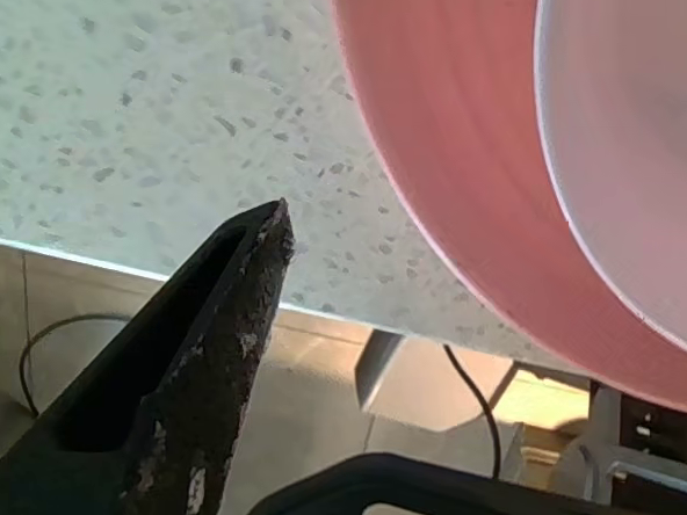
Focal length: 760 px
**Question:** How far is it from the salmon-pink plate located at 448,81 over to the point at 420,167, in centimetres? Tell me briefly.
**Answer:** ~1.7 cm

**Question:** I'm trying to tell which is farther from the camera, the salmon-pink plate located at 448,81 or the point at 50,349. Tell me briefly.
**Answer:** The point at 50,349 is the farther one.

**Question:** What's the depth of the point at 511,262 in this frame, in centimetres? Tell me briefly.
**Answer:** The camera is 14.7 cm from the point at 511,262.

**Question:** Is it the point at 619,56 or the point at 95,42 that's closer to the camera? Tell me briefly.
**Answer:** It's the point at 619,56.

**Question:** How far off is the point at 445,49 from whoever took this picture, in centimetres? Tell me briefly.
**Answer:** Maybe 13.9 cm.

